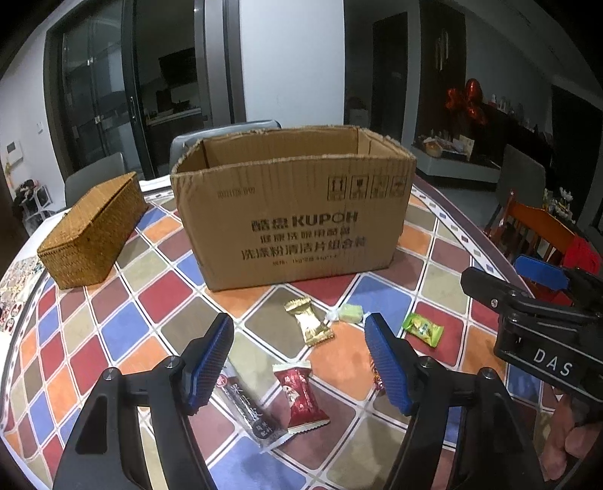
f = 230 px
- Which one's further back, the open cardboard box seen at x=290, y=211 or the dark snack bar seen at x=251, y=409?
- the open cardboard box
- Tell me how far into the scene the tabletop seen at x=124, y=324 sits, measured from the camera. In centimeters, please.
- ~22.6cm
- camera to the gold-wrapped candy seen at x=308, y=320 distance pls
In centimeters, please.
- ~22.8cm
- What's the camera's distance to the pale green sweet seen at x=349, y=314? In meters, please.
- ~0.232m
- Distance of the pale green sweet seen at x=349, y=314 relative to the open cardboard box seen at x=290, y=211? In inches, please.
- ~4.7in
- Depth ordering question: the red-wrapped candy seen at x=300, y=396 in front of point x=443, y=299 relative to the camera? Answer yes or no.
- yes
